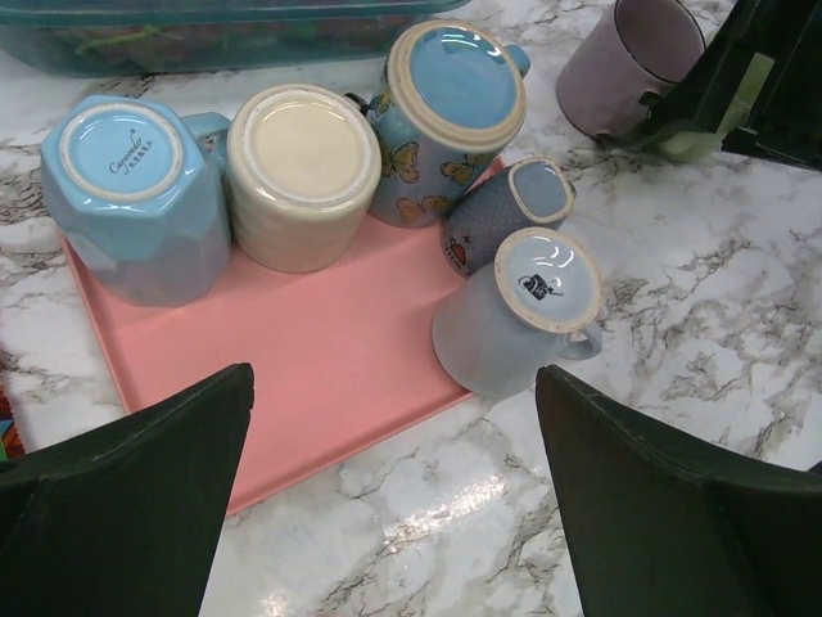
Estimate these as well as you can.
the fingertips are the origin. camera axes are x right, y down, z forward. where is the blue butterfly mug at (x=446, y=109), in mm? [23, -128, 118]
